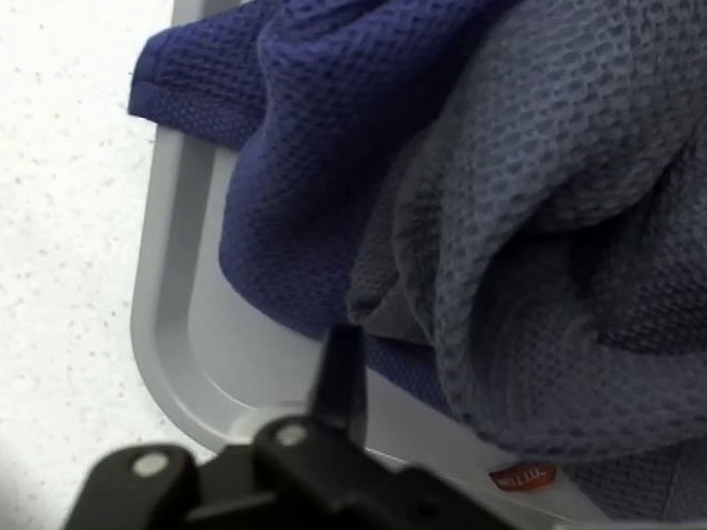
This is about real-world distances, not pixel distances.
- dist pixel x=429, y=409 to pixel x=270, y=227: 11.8 cm.
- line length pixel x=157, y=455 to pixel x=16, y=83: 29.4 cm.
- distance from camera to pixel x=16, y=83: 36.0 cm.
